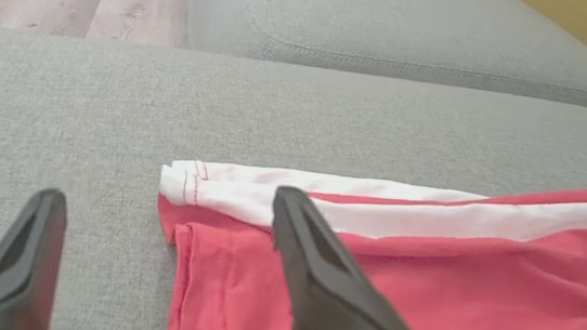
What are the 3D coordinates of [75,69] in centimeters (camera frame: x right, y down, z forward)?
(-16.1, -7.2, 37.3)

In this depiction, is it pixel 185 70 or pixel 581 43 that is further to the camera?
pixel 581 43

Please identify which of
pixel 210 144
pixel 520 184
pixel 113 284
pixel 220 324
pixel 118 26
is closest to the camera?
pixel 220 324

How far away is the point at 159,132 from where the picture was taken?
1.049 feet

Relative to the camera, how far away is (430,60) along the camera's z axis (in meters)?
0.70

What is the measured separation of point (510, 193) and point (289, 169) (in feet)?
0.48

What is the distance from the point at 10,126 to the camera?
28.7cm

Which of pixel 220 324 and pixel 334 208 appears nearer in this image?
pixel 220 324

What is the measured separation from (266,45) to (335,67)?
8.7 cm

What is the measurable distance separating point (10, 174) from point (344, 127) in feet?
0.73

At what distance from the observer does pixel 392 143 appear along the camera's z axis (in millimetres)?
380

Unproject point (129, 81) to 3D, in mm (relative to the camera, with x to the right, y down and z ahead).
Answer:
(-117, -61, 369)

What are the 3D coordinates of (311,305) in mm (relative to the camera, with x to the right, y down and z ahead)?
(3, 22, 87)

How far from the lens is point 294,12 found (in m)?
0.71

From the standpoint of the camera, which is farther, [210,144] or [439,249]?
[210,144]

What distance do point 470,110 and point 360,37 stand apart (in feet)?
0.83

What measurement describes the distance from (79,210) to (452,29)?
2.071ft

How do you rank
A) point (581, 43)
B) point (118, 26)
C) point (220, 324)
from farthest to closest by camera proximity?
1. point (118, 26)
2. point (581, 43)
3. point (220, 324)

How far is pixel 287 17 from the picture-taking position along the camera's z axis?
699mm

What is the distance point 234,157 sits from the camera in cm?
31.7

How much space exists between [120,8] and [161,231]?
4.704ft

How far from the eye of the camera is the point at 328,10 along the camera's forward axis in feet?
2.37

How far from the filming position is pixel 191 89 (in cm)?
38.3
